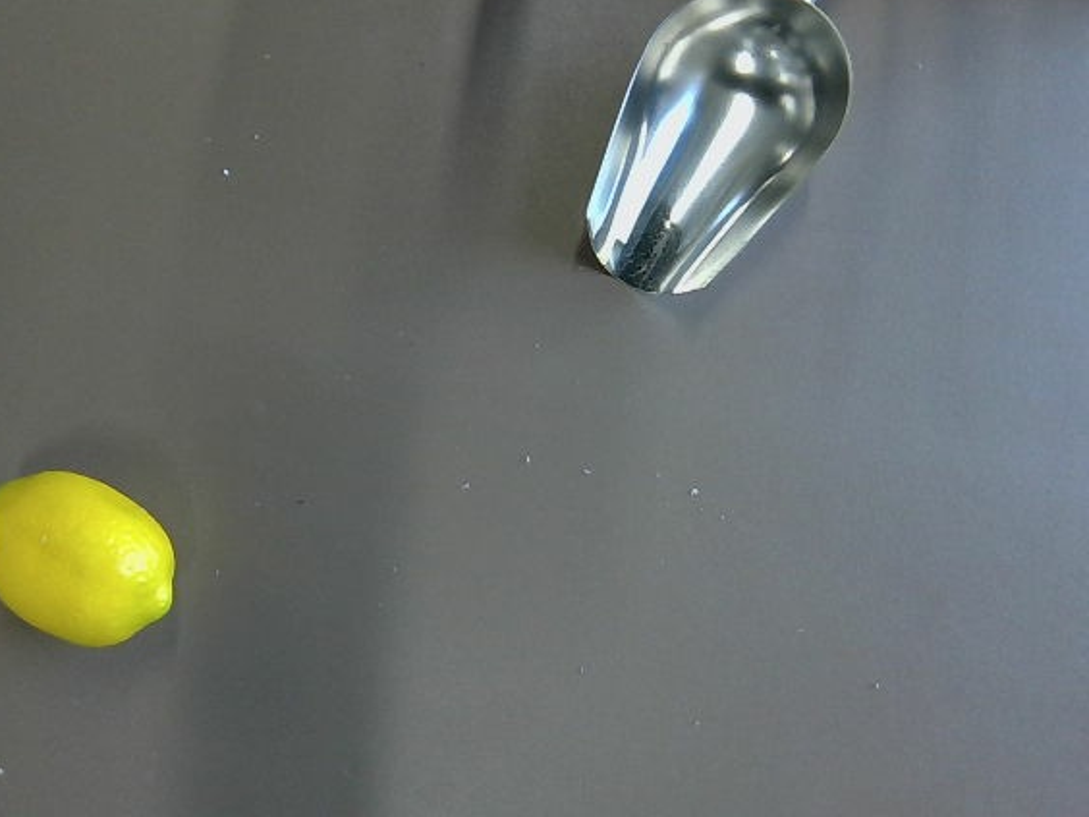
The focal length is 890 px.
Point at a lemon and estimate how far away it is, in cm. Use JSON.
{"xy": [78, 557], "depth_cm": 36.3}
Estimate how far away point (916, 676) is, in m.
0.403
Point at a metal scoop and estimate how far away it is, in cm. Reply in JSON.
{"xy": [734, 103], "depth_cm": 41.0}
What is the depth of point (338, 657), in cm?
40.8
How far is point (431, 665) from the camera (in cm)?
40.7
